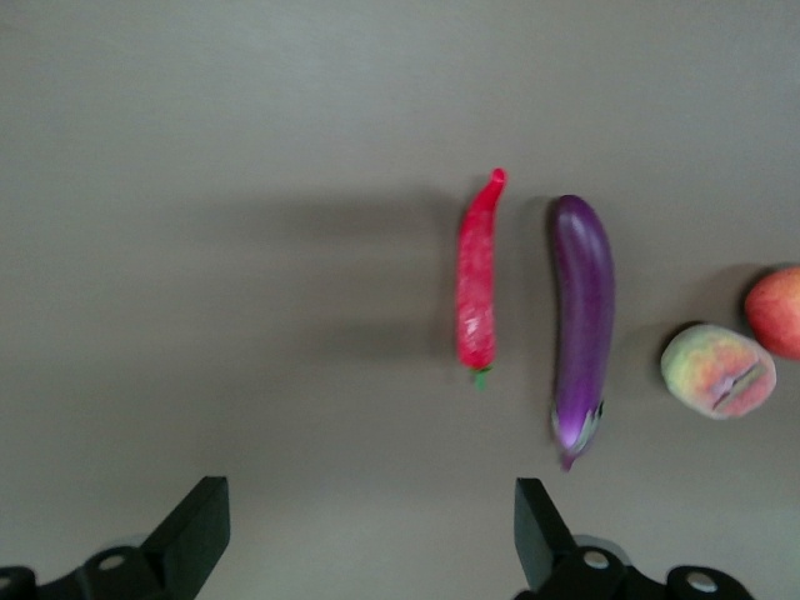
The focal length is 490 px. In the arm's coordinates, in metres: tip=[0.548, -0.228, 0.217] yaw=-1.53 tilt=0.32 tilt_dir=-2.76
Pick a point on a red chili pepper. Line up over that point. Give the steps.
Red chili pepper: at (476, 236)
Spot straight below the gripper: (355, 277)
Offset right in the picture ≈ 0.088 m
Offset up in the picture ≈ 0.031 m
Picture right, in the arm's axes = (cos(yaw), sin(yaw)) = (cos(-1.53), sin(-1.53)) = (0.041, -0.999)
Picture up, in the arm's axes = (-sin(yaw), cos(yaw)) = (0.999, 0.041)
Move = offset right × picture right + offset up × picture up = 0.088 × (0.041, -0.999) + 0.031 × (0.999, 0.041) = (0.035, -0.087) m
Target = tip + move = (0.548, -0.228) + (0.035, -0.087) = (0.583, -0.315) m
Distance to move = √(0.035² + (-0.087)²) = 0.094 m
Lined up to begin with (within 0.02 m)? 0.094 ≥ 0.02, so no
